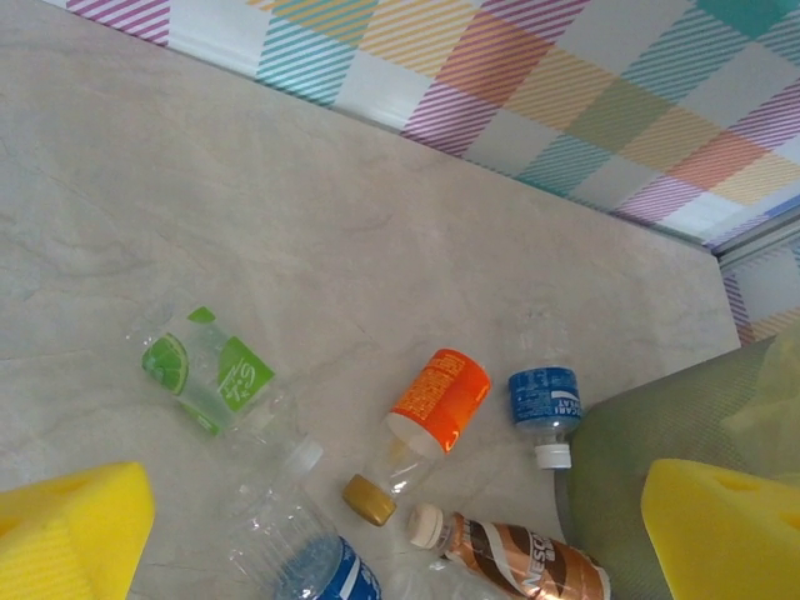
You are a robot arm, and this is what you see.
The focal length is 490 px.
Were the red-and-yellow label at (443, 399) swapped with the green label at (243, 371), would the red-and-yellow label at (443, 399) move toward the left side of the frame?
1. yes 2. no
1. yes
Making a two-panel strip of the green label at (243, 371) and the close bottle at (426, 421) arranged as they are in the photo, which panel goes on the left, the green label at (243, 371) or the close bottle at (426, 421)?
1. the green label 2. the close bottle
1. the green label
